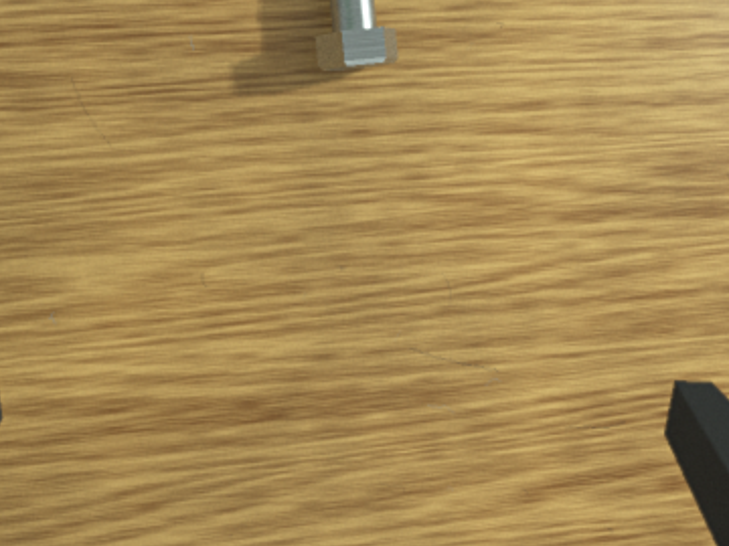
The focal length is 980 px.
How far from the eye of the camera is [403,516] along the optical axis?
0.933 ft

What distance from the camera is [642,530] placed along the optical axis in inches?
11.81

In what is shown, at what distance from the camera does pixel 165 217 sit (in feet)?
0.854

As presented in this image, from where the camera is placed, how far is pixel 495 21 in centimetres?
27.2

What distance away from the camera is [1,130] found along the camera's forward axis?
249 millimetres

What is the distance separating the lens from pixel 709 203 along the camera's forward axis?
0.955 ft

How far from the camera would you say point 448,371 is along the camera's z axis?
28.2 centimetres
